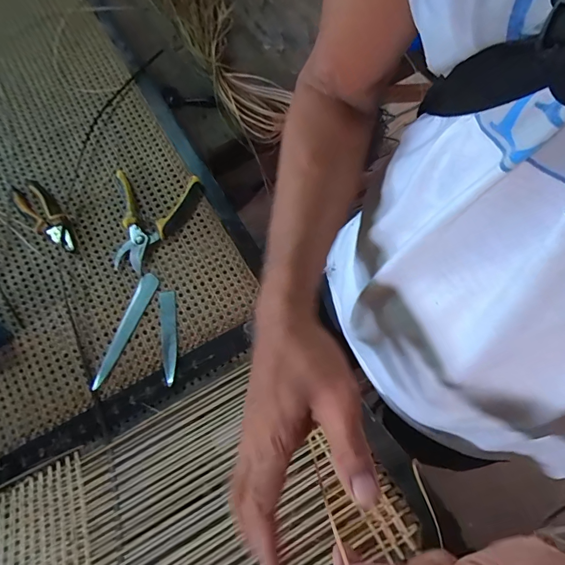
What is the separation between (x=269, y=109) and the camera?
2.469ft

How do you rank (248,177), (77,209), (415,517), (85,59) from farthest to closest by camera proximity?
(248,177) → (85,59) → (77,209) → (415,517)

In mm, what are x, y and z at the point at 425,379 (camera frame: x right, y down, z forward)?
(120, 81, 316)

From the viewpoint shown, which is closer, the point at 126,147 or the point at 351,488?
the point at 351,488

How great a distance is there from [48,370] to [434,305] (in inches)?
21.54

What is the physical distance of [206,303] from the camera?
583 millimetres

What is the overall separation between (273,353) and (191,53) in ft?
2.820

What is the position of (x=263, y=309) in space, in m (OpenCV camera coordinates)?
(-0.014, 0.020, 0.272)

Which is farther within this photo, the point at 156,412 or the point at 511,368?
the point at 156,412

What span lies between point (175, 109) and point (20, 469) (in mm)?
699

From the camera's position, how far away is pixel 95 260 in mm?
608

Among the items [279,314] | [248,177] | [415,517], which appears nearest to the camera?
[279,314]

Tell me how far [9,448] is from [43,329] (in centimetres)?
16.7

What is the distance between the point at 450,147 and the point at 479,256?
0.065m

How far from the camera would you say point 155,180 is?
0.650m

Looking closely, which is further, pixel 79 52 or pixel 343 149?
pixel 79 52

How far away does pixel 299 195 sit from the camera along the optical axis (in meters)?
0.297

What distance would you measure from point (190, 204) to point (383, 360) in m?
0.411

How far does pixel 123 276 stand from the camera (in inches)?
23.51

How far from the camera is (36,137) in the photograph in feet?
2.232

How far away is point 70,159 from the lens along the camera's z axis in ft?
2.176

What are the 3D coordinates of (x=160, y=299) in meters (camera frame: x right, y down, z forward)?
(-0.189, 0.027, 0.584)

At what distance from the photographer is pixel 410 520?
0.369m
